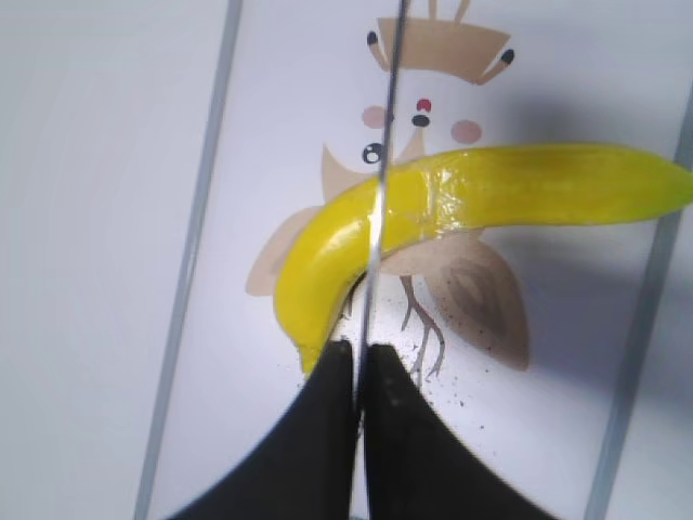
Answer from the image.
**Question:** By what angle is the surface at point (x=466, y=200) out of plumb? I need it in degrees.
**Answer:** 79°

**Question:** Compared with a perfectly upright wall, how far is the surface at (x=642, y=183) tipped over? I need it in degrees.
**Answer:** 73°

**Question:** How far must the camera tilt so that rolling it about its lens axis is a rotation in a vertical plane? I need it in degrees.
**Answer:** 71°

